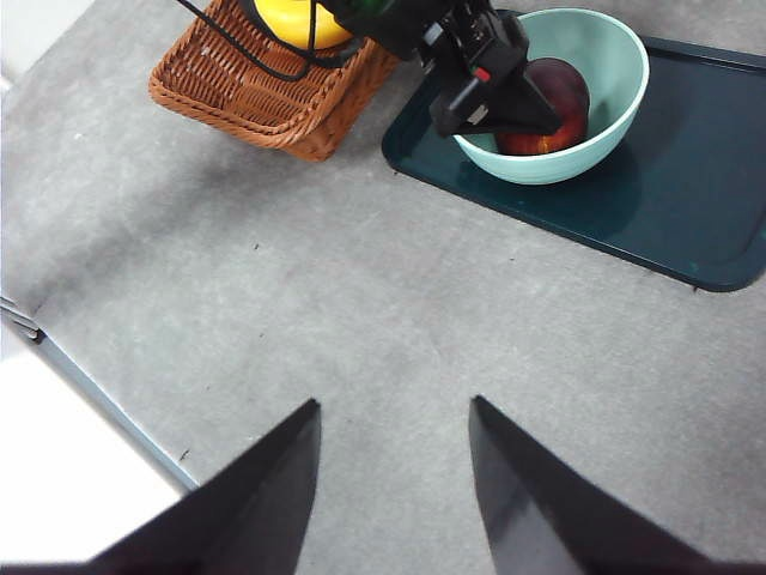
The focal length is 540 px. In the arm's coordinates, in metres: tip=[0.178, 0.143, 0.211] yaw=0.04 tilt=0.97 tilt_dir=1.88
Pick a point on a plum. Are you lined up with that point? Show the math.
Plum: at (557, 96)
Going straight down, the gripper lands at: (526, 527)
Gap right in the picture ≈ 0.056 m
Gap up in the picture ≈ 0.222 m
Picture right, in the arm's axes = (cos(yaw), sin(yaw)) = (cos(0.04), sin(0.04)) = (0.999, 0.040)
Picture up, in the arm's axes = (-sin(yaw), cos(yaw)) = (-0.040, 0.999)
Move = gap right × picture right + gap up × picture up = 0.056 × (0.999, 0.040) + 0.222 × (-0.040, 0.999) = (0.047, 0.224) m
Target = tip + move = (0.178, 0.143) + (0.047, 0.224) = (0.225, 0.367) m
Distance to move = √(0.047² + 0.224²) = 0.229 m
Lined up (within 0.02 m)? 0.229 ≥ 0.02, so no
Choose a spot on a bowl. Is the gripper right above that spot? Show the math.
Bowl: at (613, 60)
Going straight down, the gripper lands at: (526, 527)
Gap right in the picture ≈ 0.093 m
Gap up in the picture ≈ 0.255 m
Picture right, in the arm's axes = (cos(yaw), sin(yaw)) = (cos(0.04), sin(0.04)) = (0.999, 0.040)
Picture up, in the arm's axes = (-sin(yaw), cos(yaw)) = (-0.040, 0.999)
Move = gap right × picture right + gap up × picture up = 0.093 × (0.999, 0.040) + 0.255 × (-0.040, 0.999) = (0.083, 0.258) m
Target = tip + move = (0.178, 0.143) + (0.083, 0.258) = (0.261, 0.401) m
Distance to move = √(0.083² + 0.258²) = 0.271 m
Lined up (within 0.02 m)? 0.271 ≥ 0.02, so no
